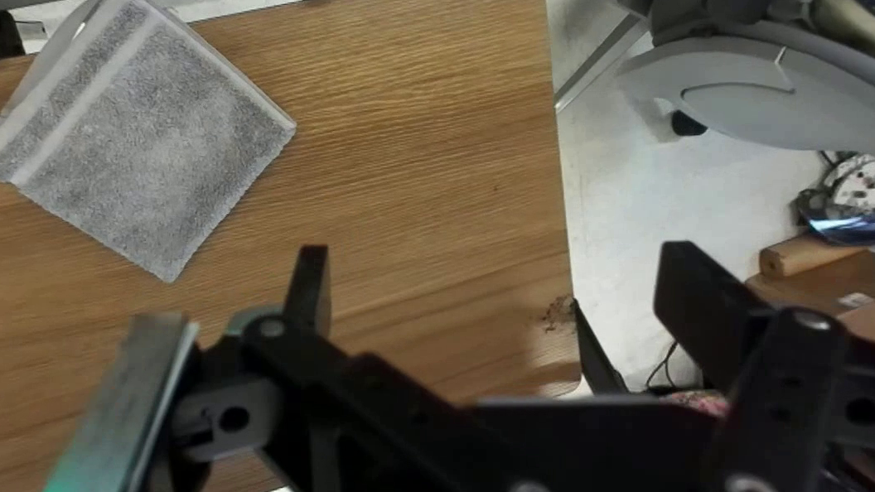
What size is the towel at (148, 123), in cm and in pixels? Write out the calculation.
Real span ≈ 17.6 cm
Edges: (68, 221), (211, 47)
Apparent span = √((211 − 68)² + (221 − 47)²) = 225 px
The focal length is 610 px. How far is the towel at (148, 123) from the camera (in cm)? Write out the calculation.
Distance from the camera = focal length × real span ÷ apparent span = 610 × 17.6 ÷ 225 = 47.7 cm
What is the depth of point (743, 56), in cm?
73.0
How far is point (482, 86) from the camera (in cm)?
54.6
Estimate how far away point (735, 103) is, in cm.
83.1
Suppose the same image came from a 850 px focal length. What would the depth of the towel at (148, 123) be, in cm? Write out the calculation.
Distance from the camera = focal length × real span ÷ apparent span = 850 × 17.6 ÷ 225 = 66.5 cm
